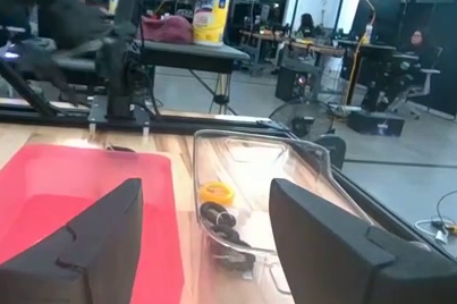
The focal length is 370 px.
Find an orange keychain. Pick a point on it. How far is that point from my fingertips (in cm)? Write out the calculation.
Where the fingertips would meet: at (210, 194), depth ≈ 10.9 cm
Orange keychain: at (217, 192), depth ≈ 53.9 cm
Ahead = object depth - fingertip depth = 53.9 - 10.9 = 43.0 cm
Right of the fingertips ≈ 5.2 cm
Down from the fingertips ≈ 7.0 cm
Straight-line distance = sqrt(ahead^2 + right^2 + down^2) = sqrt(43.0^2 + 5.2^2 + 7.0^2) = 43.9 cm
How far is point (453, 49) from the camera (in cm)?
403.9
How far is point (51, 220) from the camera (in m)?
0.428
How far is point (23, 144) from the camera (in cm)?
63.4
